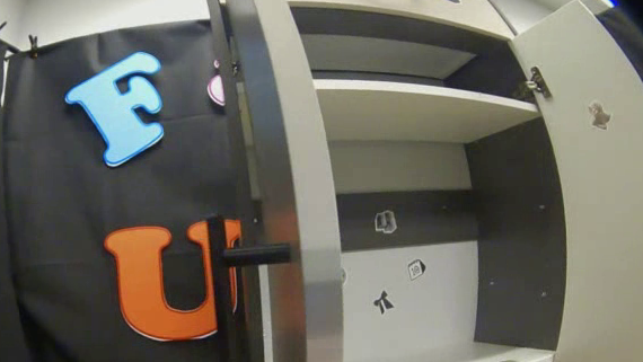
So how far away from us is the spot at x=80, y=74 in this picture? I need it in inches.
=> 31.2 in
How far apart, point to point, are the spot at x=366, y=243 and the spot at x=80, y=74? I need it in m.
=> 0.851 m
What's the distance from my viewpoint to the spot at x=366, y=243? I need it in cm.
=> 65.8 cm
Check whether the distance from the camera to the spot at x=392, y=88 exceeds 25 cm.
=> yep
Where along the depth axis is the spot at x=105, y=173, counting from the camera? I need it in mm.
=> 731 mm
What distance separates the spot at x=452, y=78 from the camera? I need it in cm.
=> 73.9 cm
